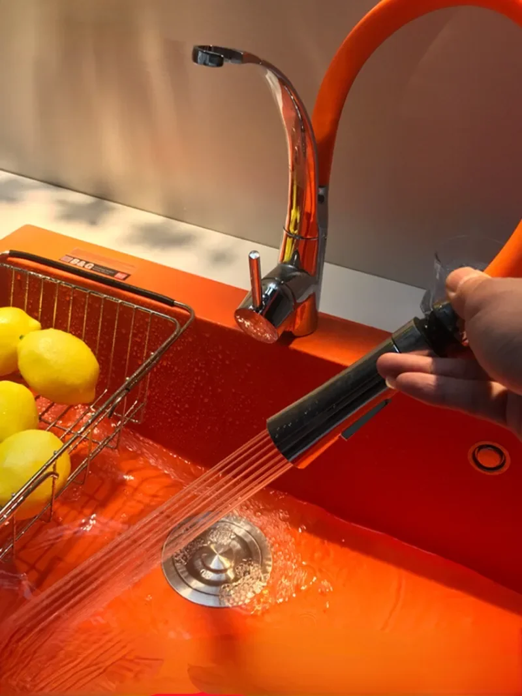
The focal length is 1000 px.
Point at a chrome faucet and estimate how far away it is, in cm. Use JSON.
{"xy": [301, 224], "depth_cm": 93.1}
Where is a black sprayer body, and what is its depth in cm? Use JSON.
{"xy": [357, 387], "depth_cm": 73.9}
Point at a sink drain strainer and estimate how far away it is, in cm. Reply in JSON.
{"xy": [220, 564], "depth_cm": 102.6}
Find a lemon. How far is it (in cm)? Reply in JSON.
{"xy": [59, 366], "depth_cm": 91.9}
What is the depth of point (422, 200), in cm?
105.3
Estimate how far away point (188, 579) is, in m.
1.007
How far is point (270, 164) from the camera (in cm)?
110.8
